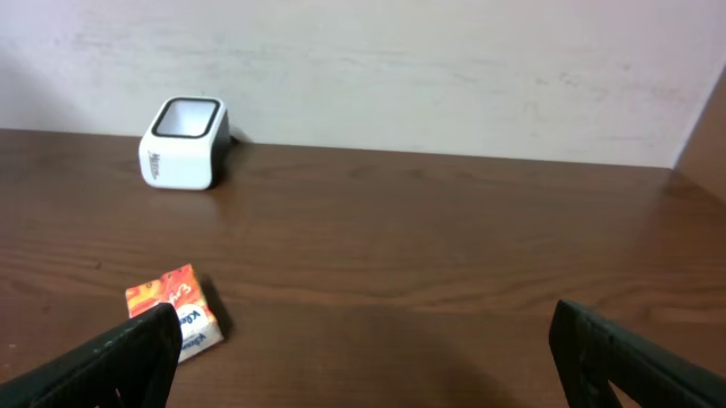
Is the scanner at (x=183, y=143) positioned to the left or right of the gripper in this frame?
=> left
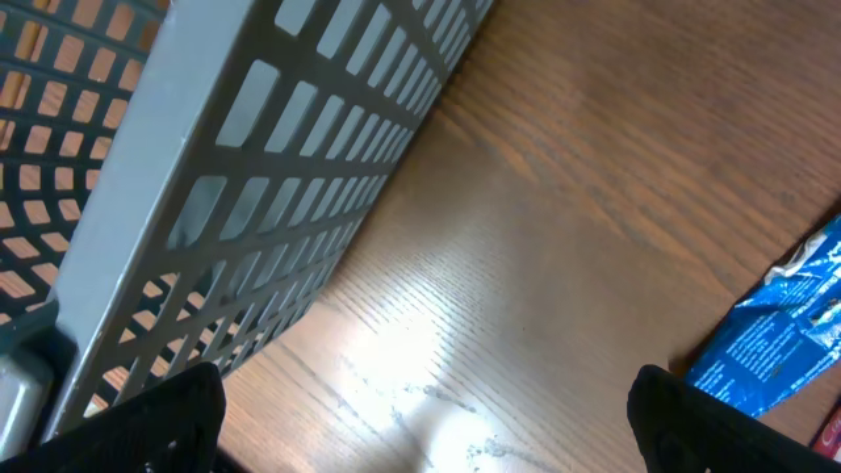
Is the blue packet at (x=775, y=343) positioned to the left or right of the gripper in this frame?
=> right
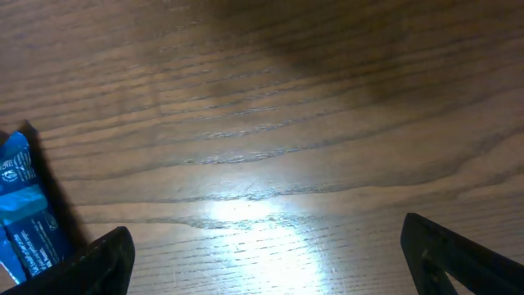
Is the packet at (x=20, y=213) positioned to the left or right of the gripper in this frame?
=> left
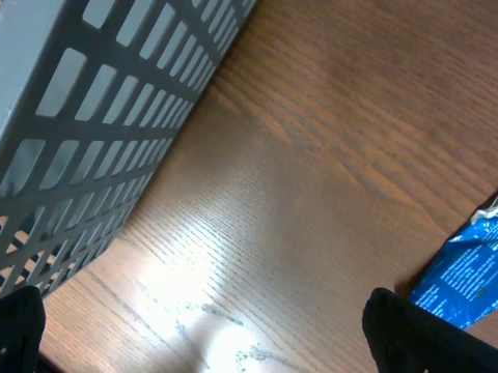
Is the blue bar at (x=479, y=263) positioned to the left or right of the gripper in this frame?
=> right
